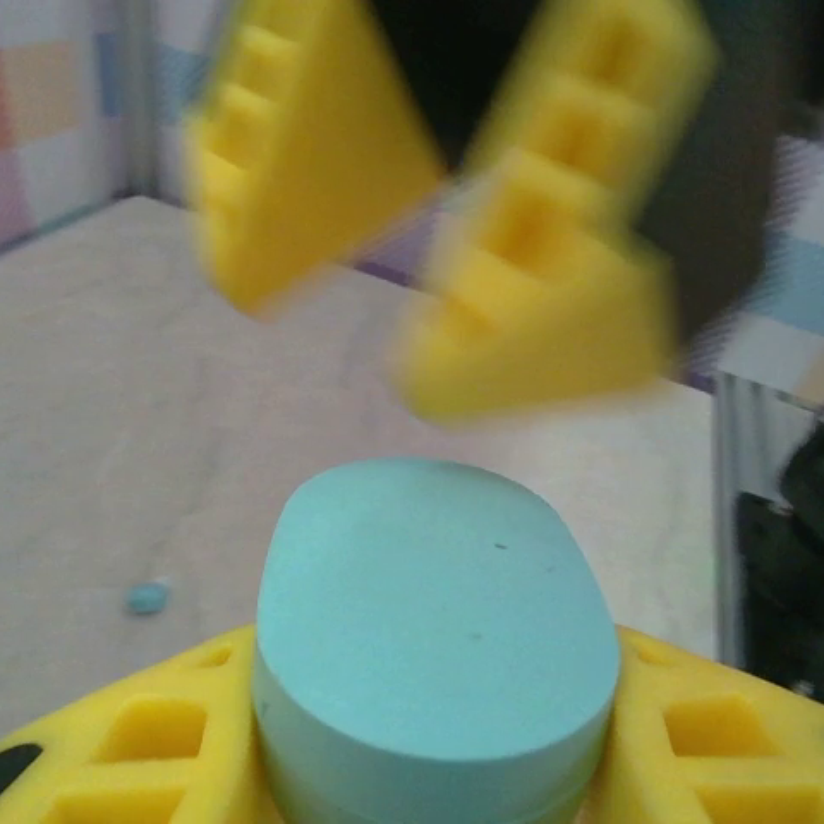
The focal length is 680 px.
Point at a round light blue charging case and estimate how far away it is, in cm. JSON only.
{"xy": [438, 665], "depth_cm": 6.2}
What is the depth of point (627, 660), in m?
0.073
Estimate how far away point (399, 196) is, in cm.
14.7
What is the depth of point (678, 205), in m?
0.078
